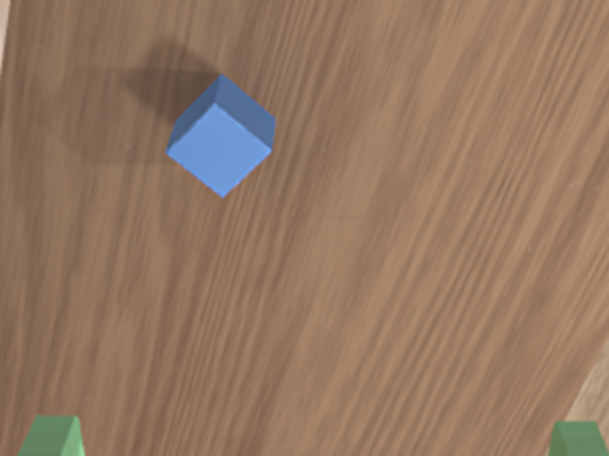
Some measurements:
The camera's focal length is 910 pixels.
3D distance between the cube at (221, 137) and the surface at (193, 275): 10.8 centimeters
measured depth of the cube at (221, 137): 40.4 centimeters
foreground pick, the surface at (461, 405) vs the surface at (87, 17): the surface at (87, 17)
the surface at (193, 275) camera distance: 48.8 centimeters
